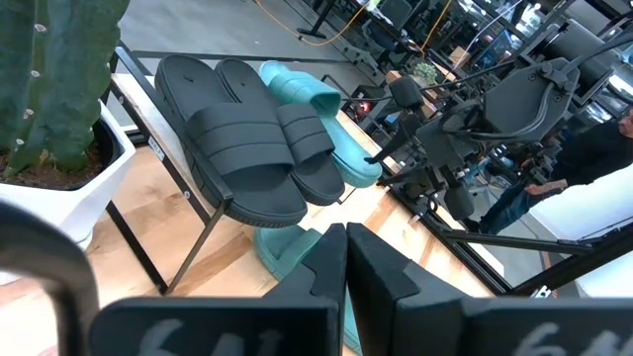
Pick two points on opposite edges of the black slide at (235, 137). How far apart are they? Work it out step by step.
Actual size ≈ 9.9 cm
Endpoints: (187, 160), (277, 118)
Size in the image = √((277 - 187)² + (160 - 118)²) = 99 px
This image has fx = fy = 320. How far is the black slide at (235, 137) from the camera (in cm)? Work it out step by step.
Depth = focal length · actual size / size in the image = 320 · 9.9 / 99 = 32.0 cm
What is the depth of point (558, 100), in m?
0.279
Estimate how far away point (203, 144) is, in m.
0.290
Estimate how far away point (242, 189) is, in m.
0.292
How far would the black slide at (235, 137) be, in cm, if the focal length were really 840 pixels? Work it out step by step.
Depth = focal length · actual size / size in the image = 840 · 9.9 / 99 = 84.0 cm
